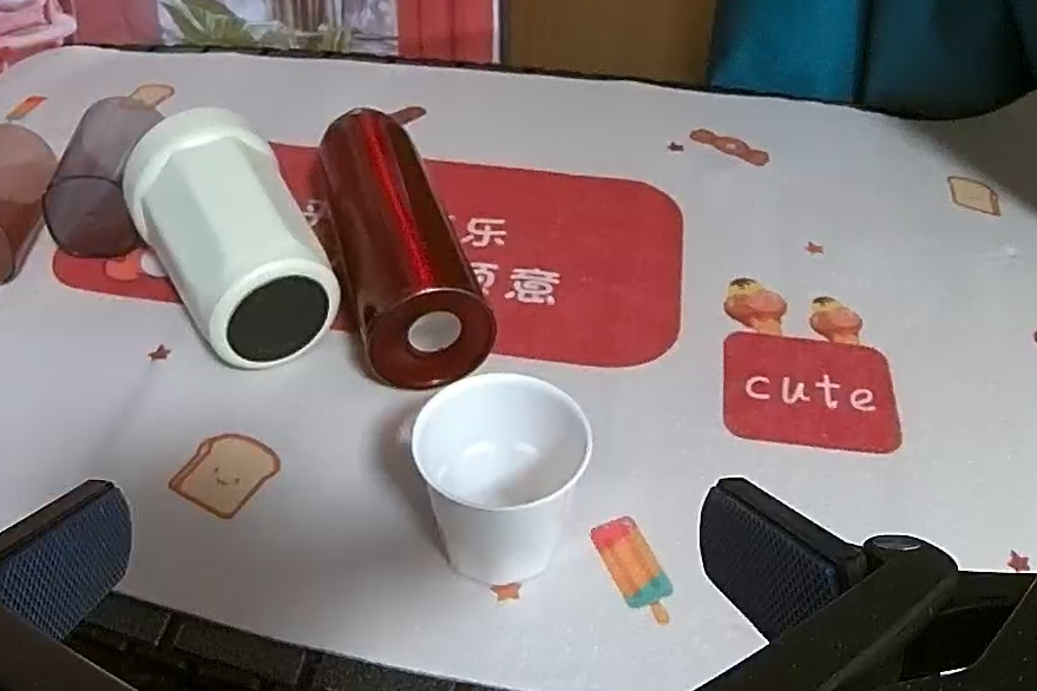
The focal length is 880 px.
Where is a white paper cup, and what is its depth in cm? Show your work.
Position in the image: (501, 447)
Endpoints: (455, 569), (524, 377)
Apparent size = sqrt((524 - 455)**2 + (569 - 377)**2) = 204 px
Actual size ~ 8.1 cm
Depth = focal length * actual size / apparent size = 880 * 8.1 / 204 = 34.9 cm
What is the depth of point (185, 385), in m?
0.437
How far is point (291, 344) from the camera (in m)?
0.439
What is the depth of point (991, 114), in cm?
60.1
